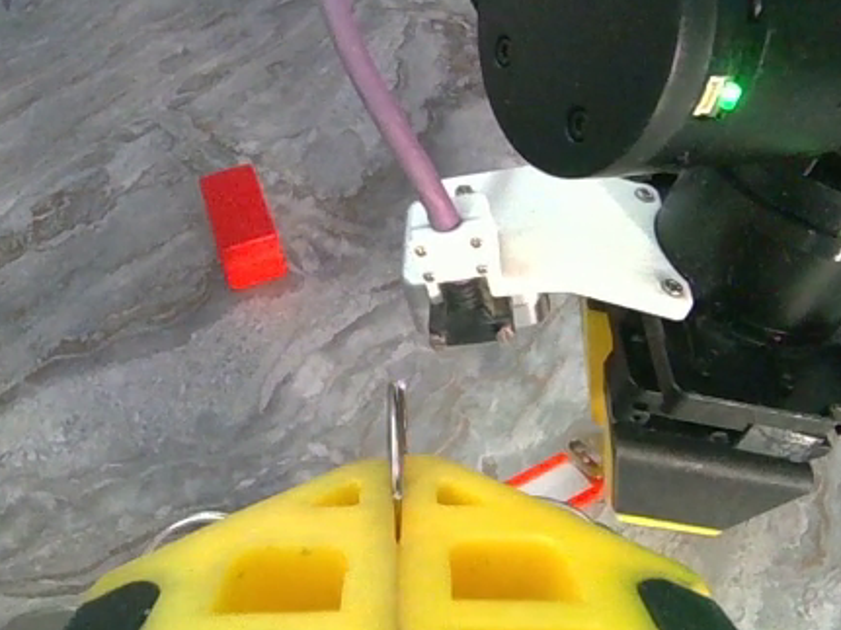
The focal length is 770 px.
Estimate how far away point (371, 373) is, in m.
0.342
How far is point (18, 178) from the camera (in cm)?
46.9
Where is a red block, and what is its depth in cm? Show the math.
Pixel: (244, 233)
Edges: (215, 235), (273, 217)
Apparent size = √((273 - 215)² + (235 - 217)²) = 61 px
Actual size ≈ 2.9 cm
Depth = focal length × actual size / apparent size = 770 × 2.9 / 61 = 36.6 cm
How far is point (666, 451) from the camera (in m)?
0.213
